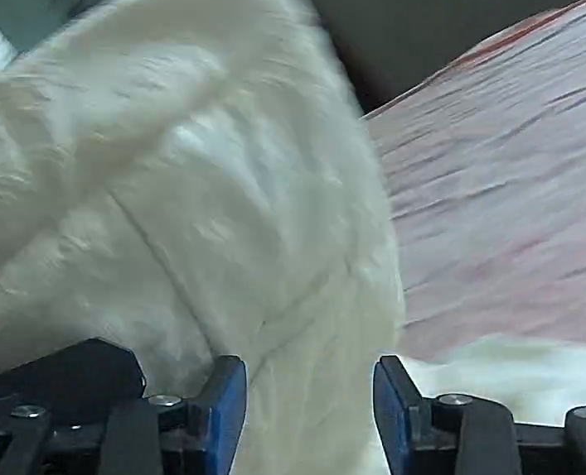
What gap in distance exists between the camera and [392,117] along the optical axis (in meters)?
0.687

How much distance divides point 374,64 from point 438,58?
6.99 inches

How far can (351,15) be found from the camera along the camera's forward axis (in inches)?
59.37

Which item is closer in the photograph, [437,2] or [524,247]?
[524,247]

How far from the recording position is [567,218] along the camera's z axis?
1.091 ft

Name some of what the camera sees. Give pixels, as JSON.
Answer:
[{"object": "pants", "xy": [118, 202]}]

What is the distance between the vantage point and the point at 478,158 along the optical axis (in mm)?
468

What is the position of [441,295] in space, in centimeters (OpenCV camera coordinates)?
(9.0, 3.5, 36.8)

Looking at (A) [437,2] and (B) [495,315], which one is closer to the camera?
(B) [495,315]

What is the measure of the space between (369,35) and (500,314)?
4.385ft

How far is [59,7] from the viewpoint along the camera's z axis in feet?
3.783

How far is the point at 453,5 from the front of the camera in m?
1.365

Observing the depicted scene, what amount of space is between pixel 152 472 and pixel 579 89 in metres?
0.449

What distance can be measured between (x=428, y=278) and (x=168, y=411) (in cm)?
31.4

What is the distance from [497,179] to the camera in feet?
1.388

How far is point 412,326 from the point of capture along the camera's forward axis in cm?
36.4

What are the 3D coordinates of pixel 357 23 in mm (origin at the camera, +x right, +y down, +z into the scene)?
(163, -548, 1519)
